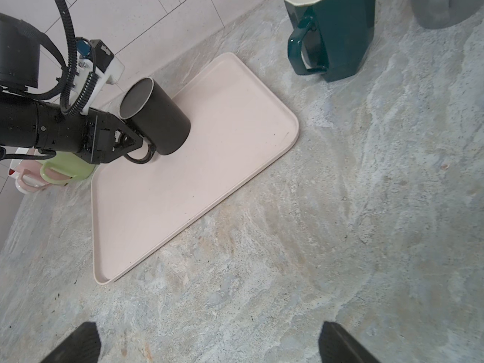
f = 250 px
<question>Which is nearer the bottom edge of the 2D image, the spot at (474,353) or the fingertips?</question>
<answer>the spot at (474,353)</answer>
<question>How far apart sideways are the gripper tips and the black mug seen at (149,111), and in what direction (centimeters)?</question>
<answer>8 centimeters to the left</answer>
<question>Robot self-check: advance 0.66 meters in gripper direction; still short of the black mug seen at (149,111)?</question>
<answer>no</answer>
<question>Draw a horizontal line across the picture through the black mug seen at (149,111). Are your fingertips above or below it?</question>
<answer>below</answer>
